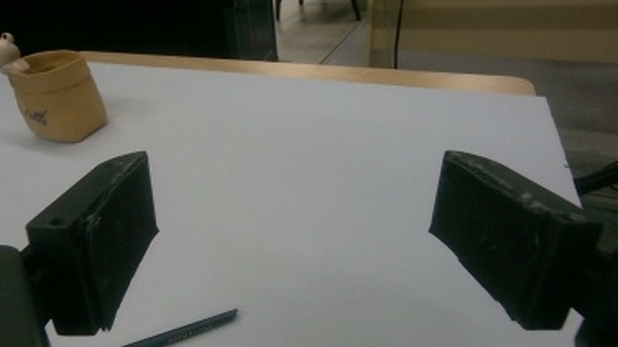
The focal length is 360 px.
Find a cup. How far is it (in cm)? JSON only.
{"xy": [58, 94], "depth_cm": 34.5}
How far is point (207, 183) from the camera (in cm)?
29.6
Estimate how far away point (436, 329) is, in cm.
17.7
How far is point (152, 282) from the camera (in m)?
0.222
